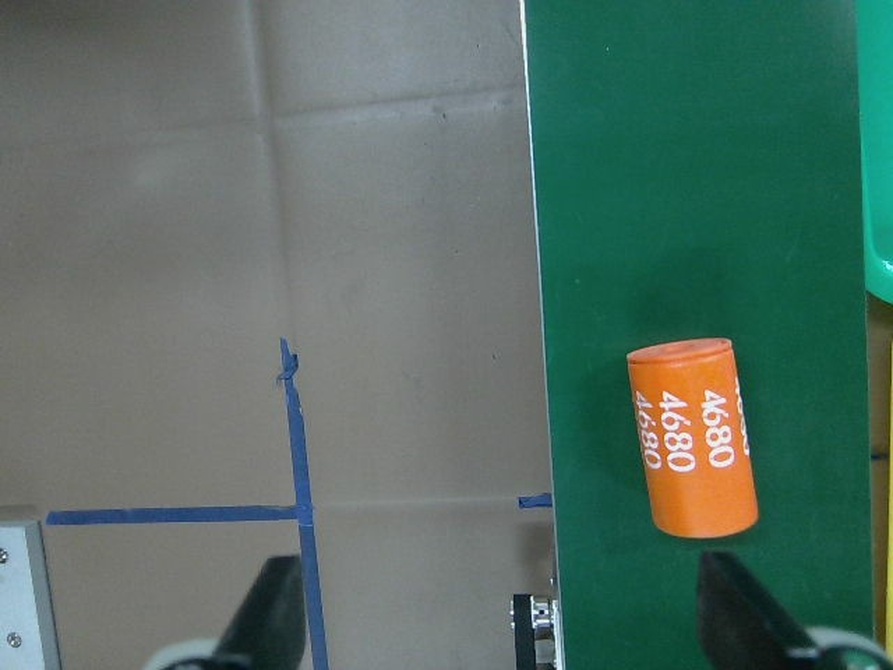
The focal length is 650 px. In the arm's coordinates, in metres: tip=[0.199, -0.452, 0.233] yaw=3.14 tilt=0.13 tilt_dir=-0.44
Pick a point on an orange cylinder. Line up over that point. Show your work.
Orange cylinder: pixel (687, 394)
Where the gripper would land: (516, 415)
Gap right in the image ≈ 0.075 m
Gap up in the image ≈ 0.028 m
Image right, in the arm's axes = (cos(yaw), sin(yaw)) = (cos(3.14), sin(3.14)) = (-1.000, 0.002)
Image up, in the arm's axes = (-sin(yaw), cos(yaw)) = (-0.002, -1.000)
Move = gap right × image right + gap up × image up = 0.075 × (-1.000, 0.002) + 0.028 × (-0.002, -1.000) = (-0.075, -0.028) m
Target = tip + move = (0.199, -0.452) + (-0.075, -0.028) = (0.124, -0.480) m
Distance to move = √((-0.075)² + (-0.028)²) = 0.080 m
Already lined up (within 0.02 m)? 0.080 ≥ 0.02, so no
